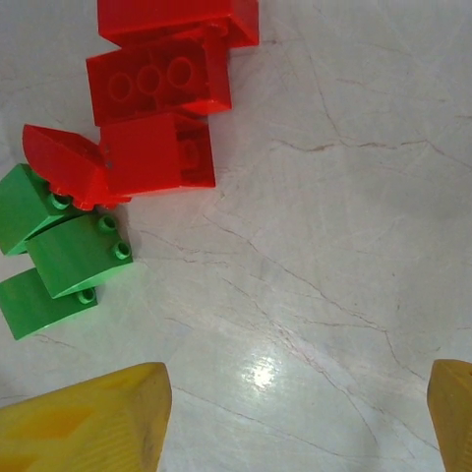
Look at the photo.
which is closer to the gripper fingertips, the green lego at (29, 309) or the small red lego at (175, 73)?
the small red lego

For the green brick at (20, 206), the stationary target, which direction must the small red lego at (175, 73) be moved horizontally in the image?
left

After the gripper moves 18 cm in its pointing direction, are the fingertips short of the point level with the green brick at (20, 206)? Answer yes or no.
no

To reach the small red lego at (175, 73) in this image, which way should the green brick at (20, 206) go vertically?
up

